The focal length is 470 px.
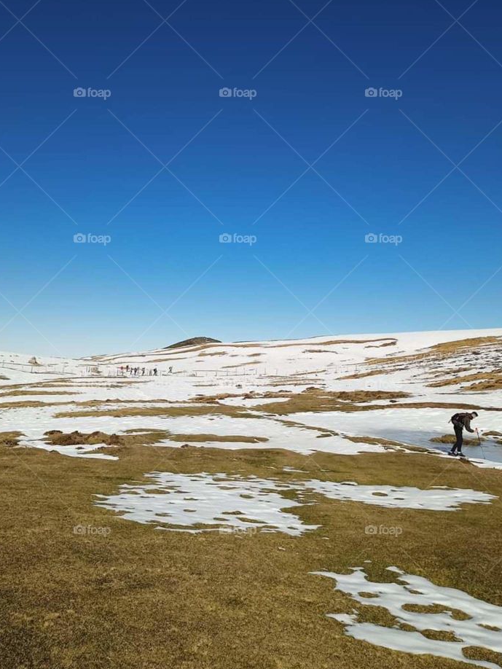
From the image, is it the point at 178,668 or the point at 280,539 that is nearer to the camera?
the point at 178,668

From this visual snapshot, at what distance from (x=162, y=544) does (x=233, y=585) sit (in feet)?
9.27

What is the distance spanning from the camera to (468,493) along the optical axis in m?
22.3

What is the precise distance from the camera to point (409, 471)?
27083 millimetres

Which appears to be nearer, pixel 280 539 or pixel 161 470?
pixel 280 539

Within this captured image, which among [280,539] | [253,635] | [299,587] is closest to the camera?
[253,635]

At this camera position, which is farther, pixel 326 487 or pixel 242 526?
pixel 326 487

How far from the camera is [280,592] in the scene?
32.4 ft

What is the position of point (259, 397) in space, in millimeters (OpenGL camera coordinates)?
(1276, -10438, -74825)

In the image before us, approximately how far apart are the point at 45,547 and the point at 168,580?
324cm

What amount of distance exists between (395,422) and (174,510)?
37290 millimetres

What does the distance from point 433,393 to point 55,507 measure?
62.4 m

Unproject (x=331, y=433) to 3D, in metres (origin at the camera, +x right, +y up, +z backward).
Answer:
(6.83, -8.71, -40.69)

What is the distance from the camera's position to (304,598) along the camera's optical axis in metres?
9.76

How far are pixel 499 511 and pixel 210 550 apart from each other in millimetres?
12791

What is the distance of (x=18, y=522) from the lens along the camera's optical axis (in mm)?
12282

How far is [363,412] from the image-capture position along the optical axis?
55.7 metres

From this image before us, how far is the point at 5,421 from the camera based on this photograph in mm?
42319

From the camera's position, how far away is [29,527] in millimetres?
11957

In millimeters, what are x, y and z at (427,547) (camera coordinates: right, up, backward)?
(5136, -6312, -13925)

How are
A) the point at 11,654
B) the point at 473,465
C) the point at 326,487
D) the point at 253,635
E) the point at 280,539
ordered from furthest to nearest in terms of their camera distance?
the point at 473,465 → the point at 326,487 → the point at 280,539 → the point at 253,635 → the point at 11,654

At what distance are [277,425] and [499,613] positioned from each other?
3531 cm

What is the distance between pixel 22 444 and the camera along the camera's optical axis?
28324mm
